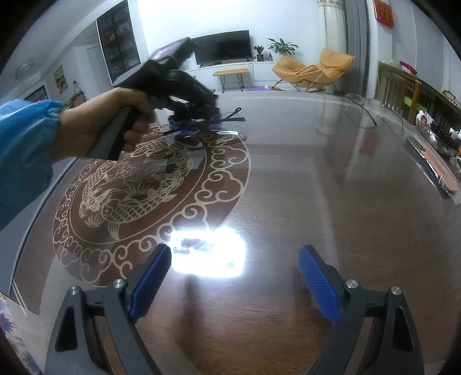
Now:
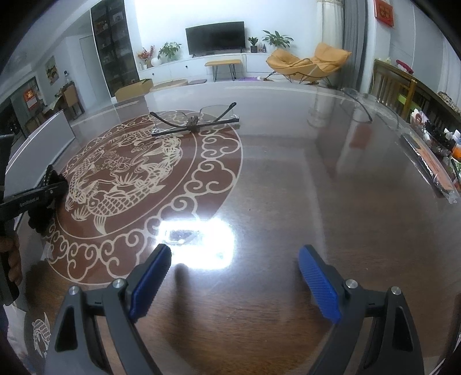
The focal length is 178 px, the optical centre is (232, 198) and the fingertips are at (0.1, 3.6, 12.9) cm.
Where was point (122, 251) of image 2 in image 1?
[135, 256]
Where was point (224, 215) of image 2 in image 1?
[232, 223]
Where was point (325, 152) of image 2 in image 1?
[334, 159]
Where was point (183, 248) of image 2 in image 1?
[193, 254]
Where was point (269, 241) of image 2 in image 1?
[275, 247]
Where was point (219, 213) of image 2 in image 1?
[228, 220]
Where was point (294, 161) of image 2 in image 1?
[302, 169]
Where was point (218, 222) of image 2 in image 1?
[227, 229]
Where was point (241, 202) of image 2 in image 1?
[249, 210]
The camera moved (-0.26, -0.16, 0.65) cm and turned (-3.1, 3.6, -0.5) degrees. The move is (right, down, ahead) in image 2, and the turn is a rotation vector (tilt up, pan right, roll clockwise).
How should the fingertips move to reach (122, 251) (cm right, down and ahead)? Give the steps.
Same point in image 1: (135, 256)
Lens distortion: too large to triangulate
Depth by eye ≈ 14.0 cm
Right of the camera ≈ -10.4 cm
Down from the camera ≈ 5.0 cm
From the fingertips = (right, down, depth) − fingertips = (-10.4, 5.0, 14.0) − (0.1, 3.6, 12.9) = (-10.5, 1.4, 1.1) cm
Between the fingers? no
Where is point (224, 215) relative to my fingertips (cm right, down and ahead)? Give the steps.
Same point in image 1: (232, 223)
Lens distortion: small
With the camera's turn undone = (232, 223) rotated by (3.1, -3.6, 0.5) degrees = (221, 213)
Shift in x = 221 − 224 = -3 px, too small to triangulate
Depth by eye ≈ 15.7 cm
Right of the camera = (x − centre x) × depth ÷ focal length = (224 − 232) × 15.7 ÷ 178 = -0.7 cm
Down from the camera = (y − centre y) × depth ÷ focal length = (215 − 198) × 15.7 ÷ 178 = 1.5 cm
From the fingertips = (right, down, depth) − fingertips = (-0.7, 1.5, 15.7) − (0.1, 3.6, 12.9) = (-0.8, -2.1, 2.8) cm
Between the fingers? no
